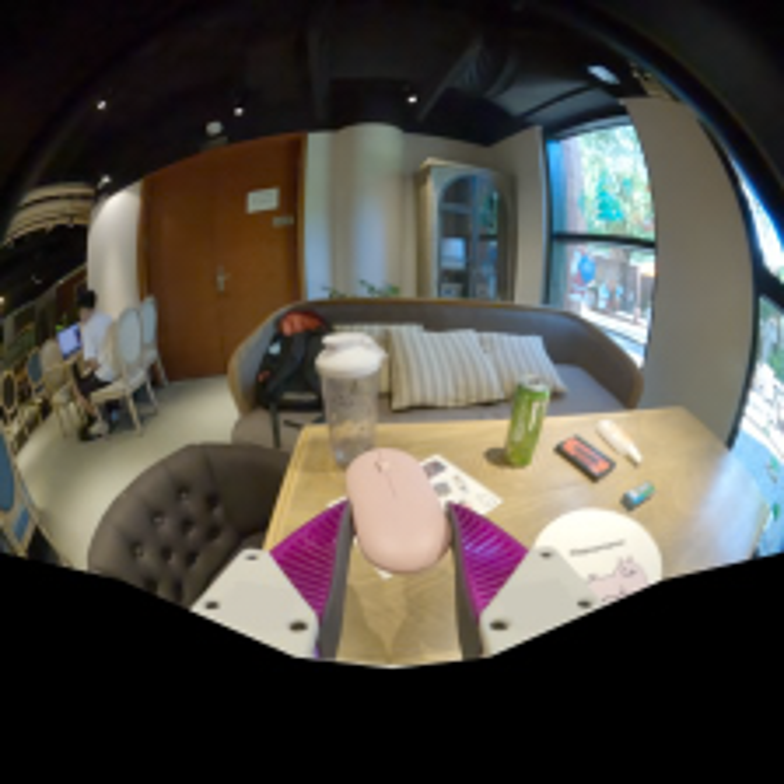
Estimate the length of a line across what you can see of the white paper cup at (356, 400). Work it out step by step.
Real size ≈ 7.7 cm
Opposite edges: (323, 400), (376, 400)
Apparent size = 376 - 323 = 53 px
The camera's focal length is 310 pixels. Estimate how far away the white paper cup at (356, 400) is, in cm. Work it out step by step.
Depth = focal length * real size / apparent size = 310 * 7.7 / 53 = 45.0 cm
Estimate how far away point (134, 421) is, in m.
1.700
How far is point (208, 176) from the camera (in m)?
2.086
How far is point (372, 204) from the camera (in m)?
2.484
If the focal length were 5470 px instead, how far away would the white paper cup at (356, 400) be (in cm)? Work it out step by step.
Depth = focal length * real size / apparent size = 5470 * 7.7 / 53 = 794.7 cm
